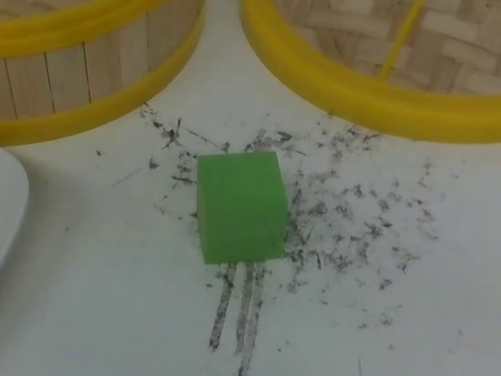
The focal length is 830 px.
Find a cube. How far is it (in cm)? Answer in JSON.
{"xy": [243, 211], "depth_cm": 34.1}
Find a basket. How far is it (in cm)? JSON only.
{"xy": [18, 49], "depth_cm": 36.6}
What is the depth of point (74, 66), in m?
0.384
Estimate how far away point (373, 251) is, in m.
0.371
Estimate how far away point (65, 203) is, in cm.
38.8
